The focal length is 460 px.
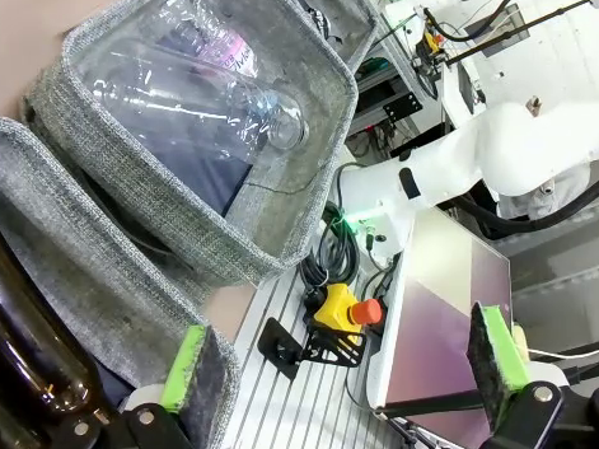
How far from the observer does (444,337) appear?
885mm

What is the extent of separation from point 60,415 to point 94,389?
1.05 inches

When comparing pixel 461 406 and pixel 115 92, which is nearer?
pixel 115 92

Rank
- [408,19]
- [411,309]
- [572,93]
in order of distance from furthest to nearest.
[572,93], [408,19], [411,309]

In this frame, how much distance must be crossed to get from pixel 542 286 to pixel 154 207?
329.2cm

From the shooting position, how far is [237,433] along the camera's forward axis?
53.3cm

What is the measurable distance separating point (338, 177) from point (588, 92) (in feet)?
10.34

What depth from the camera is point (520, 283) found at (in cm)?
313.5

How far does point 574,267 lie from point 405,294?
2.66m

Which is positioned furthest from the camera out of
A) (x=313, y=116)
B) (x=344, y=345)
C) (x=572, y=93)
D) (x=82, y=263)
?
(x=572, y=93)

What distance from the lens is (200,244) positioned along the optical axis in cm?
30.8

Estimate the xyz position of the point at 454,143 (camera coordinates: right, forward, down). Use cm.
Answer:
(27.1, 76.5, -14.2)

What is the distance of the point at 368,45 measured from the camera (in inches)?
26.03

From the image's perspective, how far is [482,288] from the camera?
1.06 meters

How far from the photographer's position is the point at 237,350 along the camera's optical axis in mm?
582

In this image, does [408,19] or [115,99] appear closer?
[115,99]

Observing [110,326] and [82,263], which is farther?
[110,326]

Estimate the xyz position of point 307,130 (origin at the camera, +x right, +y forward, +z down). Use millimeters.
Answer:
(8, 508, -105)

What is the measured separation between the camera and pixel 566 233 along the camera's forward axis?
311.4cm

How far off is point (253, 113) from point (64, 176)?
314 millimetres

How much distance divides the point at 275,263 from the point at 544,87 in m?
3.53

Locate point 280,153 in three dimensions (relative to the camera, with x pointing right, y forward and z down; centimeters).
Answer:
(-2.1, 49.1, -7.6)

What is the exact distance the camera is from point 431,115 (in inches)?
75.18
